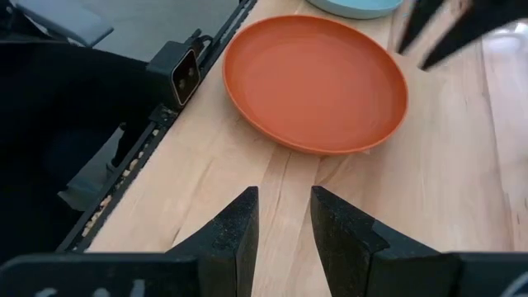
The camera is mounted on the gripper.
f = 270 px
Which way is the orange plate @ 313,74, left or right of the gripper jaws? right
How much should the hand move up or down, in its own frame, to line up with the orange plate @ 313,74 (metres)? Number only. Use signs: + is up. +0.029
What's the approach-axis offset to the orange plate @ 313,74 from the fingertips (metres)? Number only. 0.220
